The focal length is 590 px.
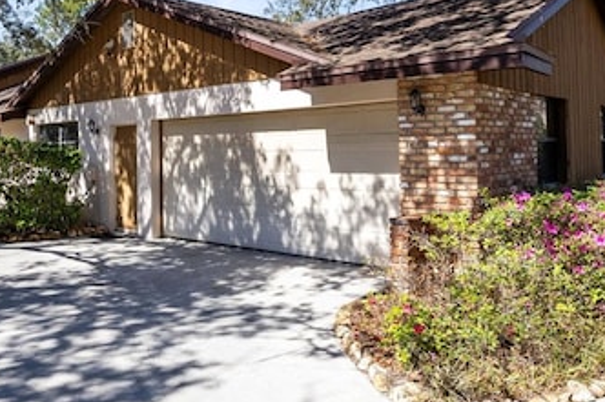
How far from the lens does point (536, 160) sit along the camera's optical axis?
9189 mm

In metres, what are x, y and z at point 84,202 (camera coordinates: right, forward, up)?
(-4.51, 11.79, -0.04)

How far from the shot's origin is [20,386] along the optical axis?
4159mm

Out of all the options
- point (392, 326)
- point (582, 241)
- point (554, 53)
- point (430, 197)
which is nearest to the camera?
point (392, 326)

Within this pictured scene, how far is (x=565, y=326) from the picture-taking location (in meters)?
4.73

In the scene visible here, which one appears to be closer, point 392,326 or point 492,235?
point 392,326

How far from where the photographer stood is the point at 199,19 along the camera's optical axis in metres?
9.43

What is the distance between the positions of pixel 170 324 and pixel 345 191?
3.83m

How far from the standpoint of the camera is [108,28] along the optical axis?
11404mm

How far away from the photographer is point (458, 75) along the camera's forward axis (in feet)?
24.2

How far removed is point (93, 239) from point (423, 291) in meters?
7.31

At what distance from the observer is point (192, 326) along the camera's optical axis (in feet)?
18.8

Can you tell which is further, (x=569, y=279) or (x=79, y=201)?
(x=79, y=201)

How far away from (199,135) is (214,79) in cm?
119

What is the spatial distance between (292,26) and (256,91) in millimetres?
3452

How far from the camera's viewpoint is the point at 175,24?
1027 centimetres

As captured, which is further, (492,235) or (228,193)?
(228,193)

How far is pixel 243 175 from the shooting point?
32.7 ft

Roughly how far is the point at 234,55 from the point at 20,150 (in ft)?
15.0

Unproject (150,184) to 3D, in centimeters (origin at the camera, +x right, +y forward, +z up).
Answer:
(-290, 1096, 31)

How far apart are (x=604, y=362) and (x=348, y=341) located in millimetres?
1790

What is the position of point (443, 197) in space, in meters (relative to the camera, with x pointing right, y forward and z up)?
(1.66, 7.56, 0.06)

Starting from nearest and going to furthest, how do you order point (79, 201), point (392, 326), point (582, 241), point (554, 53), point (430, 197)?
point (392, 326) → point (582, 241) → point (430, 197) → point (554, 53) → point (79, 201)
